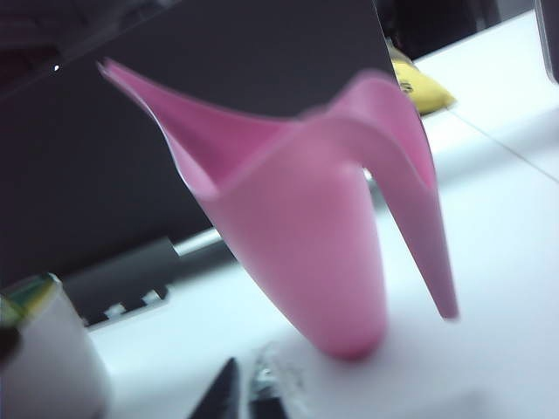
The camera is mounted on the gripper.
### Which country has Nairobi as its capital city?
Nairobi is the capital city of Kenya.

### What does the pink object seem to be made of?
Smooth plastic

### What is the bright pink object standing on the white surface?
It is a pitcher.

### Point (375, 49) — depth? Measure in meters. A rough figure will do. Tell me briefly.
The depth of point (375, 49) is 0.54 m.

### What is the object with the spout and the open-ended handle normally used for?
Holding and pouring liquids

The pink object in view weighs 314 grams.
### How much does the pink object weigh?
314 grams

### How far is point (148, 61) from the arched handle at pixel (417, 205)? Measure in meters. A rough figure will do. Answer in a sentence.
The straight-line distance between point (148, 61) and the arched handle at pixel (417, 205) is 0.48 m.

### I need to know which is nearer the camera, point (344, 279) or point (9, 51). Tell me briefly.
Depth-wise, of point (344, 279) and point (9, 51), the nearer is point (344, 279).

### What's the camera depth reading for the arched handle at pixel (417, 205)? Measure in meters. A rough figure will do. Answer in a sentence.
Looking through the camera, the arched handle at pixel (417, 205) is about 0.23 m away.

